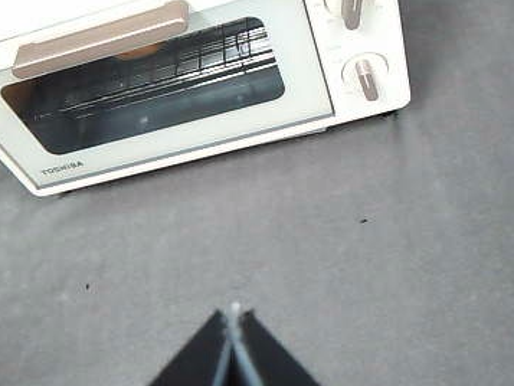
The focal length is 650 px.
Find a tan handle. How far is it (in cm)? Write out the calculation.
Pixel: (125, 35)
Opposite edges: (13, 66), (187, 15)
Size in pixels = √((187 - 13)² + (66 - 15)²) = 181 px
Actual size ≈ 13.0 cm
Distance = focal length × actual size / size in pixels = 650 × 13.0 / 181 = 46.7 cm
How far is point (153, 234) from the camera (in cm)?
58.5
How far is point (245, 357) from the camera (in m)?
0.107
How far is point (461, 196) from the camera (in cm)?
51.7
